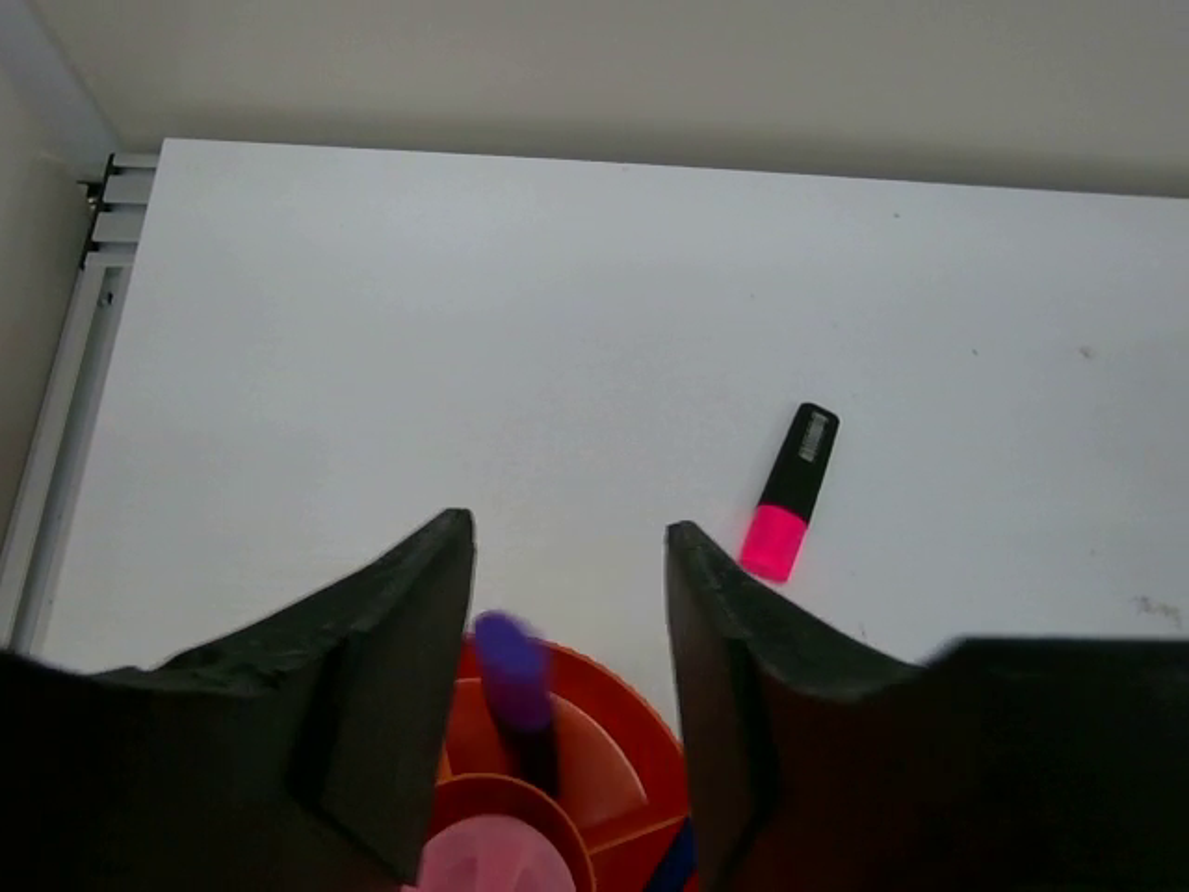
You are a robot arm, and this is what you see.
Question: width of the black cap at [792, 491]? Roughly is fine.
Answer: 24 millimeters.

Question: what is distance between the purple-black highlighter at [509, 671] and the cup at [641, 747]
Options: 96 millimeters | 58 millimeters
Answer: 58 millimeters

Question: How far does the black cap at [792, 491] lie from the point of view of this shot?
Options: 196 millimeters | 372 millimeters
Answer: 372 millimeters

